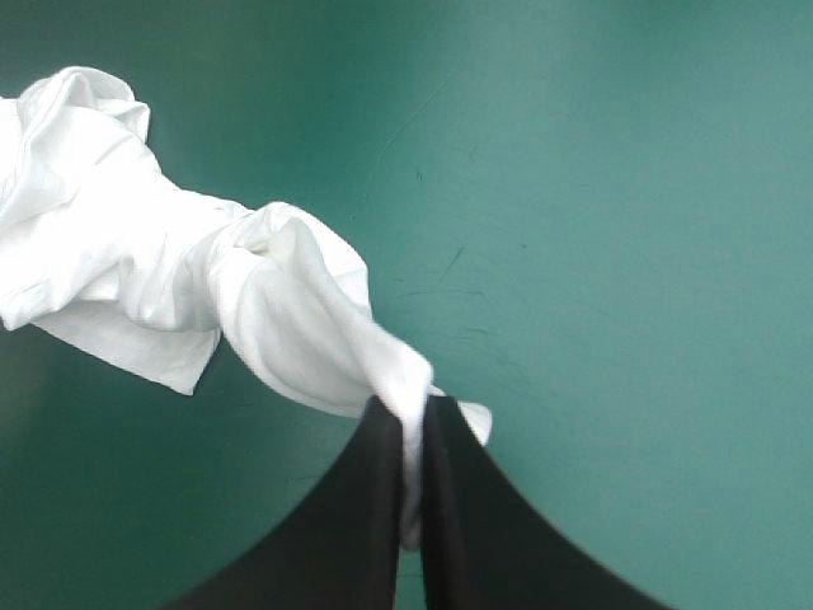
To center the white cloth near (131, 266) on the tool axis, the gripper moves 0.125 meters left and 0.023 meters down.
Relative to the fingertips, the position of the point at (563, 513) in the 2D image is lower.
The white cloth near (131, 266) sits 0.283 meters from the camera.
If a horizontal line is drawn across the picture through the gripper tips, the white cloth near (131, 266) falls above it.
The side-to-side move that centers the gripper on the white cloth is 0.125 meters left.
